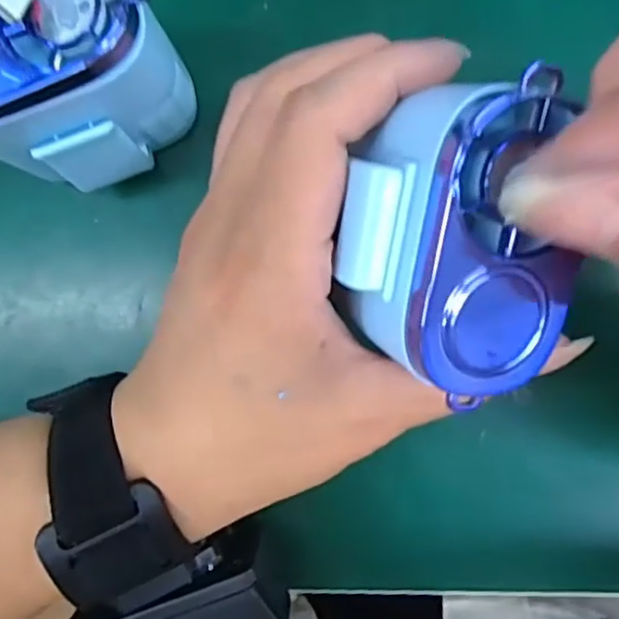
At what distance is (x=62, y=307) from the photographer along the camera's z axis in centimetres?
24.1

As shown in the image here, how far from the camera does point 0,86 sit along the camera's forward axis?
0.158 metres

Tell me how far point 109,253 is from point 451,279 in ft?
0.486

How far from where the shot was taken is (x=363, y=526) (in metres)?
0.234

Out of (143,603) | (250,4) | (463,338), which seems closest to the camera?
(463,338)

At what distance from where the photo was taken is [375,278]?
0.147 metres

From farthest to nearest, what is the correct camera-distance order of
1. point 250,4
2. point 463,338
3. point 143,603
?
1. point 250,4
2. point 143,603
3. point 463,338

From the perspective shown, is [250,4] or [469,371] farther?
[250,4]

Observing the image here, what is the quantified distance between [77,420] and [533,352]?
0.123 metres

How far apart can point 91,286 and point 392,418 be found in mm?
131

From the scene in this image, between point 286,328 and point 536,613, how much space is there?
154 millimetres

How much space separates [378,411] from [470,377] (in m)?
0.031

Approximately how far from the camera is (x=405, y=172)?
0.139 meters

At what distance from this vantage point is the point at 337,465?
174mm

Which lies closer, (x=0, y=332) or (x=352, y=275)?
(x=352, y=275)

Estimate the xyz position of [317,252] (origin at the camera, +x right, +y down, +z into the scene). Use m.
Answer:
(0.002, -0.013, 0.147)

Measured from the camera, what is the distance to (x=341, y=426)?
166 mm

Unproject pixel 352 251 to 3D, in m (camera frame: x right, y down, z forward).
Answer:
(0.010, -0.013, 0.148)

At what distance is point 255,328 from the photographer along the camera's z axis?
0.148 meters

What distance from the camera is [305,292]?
0.485ft

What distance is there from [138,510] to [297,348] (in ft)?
0.210

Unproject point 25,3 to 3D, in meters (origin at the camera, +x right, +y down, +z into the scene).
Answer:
(-0.069, -0.074, 0.151)

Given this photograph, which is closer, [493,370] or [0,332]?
[493,370]
